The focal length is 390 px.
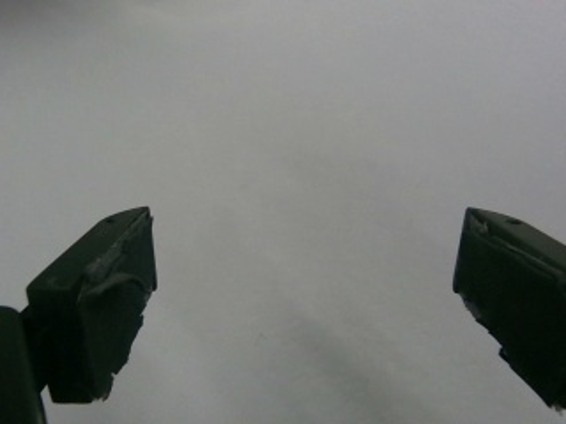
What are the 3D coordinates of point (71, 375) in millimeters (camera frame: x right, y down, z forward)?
(-38, 29, 66)

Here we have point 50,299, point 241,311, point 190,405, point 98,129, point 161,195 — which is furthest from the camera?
point 98,129

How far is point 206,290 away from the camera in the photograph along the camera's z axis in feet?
0.548

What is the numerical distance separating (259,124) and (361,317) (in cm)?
12.4

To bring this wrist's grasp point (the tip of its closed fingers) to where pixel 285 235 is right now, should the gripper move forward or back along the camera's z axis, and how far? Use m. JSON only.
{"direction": "forward", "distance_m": 0.070}

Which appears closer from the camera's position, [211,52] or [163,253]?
[163,253]

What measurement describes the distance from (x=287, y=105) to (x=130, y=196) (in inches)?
4.22

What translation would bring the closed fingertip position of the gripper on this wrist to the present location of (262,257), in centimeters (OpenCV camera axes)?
(-1.4, 1.4, 6.4)

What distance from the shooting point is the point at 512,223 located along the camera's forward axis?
0.281 ft

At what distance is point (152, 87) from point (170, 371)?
6.99 inches

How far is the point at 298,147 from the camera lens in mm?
214

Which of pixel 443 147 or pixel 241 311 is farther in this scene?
pixel 443 147

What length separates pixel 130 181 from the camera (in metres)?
0.202

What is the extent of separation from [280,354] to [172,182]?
0.341ft

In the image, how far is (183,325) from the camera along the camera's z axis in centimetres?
15.8

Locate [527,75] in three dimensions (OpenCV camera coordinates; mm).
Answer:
(156, -88, 250)

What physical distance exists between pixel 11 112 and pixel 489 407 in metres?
0.294

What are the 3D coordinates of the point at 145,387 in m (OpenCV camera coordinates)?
(-0.052, 0.067, 0.145)

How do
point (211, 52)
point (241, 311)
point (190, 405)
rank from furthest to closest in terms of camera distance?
point (211, 52) > point (241, 311) > point (190, 405)

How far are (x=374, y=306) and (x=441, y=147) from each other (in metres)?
0.103

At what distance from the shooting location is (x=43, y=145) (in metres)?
0.217

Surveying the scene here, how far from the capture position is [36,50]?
0.270 meters

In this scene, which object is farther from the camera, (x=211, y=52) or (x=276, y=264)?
(x=211, y=52)

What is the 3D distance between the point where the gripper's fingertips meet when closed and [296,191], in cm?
8.6

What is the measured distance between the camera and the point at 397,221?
0.613 ft

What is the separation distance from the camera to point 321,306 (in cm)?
16.3

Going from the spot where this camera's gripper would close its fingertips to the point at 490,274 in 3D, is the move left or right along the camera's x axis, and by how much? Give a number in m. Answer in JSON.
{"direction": "right", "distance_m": 0.039}
